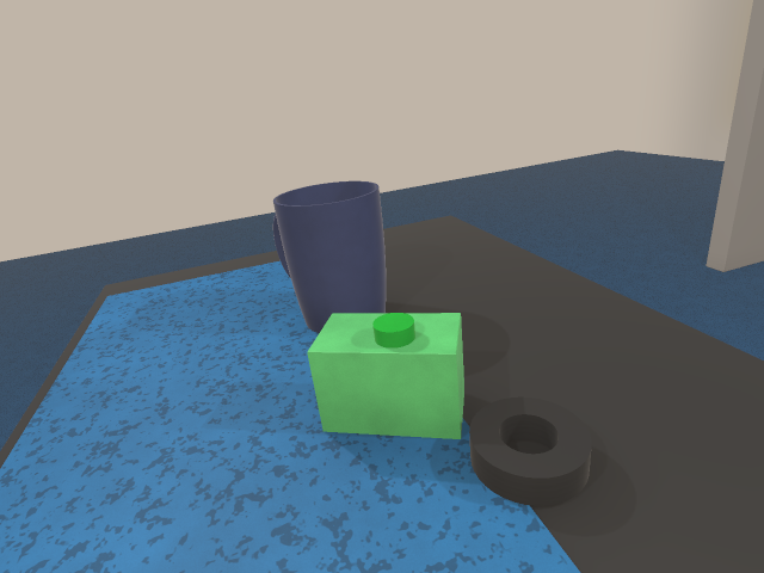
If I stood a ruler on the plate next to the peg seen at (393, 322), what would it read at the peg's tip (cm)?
~1.1 cm.
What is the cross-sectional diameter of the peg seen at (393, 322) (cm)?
~2.5 cm.
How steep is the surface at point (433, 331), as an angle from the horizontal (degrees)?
~0 deg.
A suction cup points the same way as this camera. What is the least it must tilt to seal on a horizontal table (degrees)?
~67 deg.
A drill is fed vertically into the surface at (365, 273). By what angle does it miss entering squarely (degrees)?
~87 deg.
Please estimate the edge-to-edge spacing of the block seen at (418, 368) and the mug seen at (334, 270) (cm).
~7.4 cm.
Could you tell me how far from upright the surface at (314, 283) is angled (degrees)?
~4 deg.
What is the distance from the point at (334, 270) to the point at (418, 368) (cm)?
~15.1 cm.
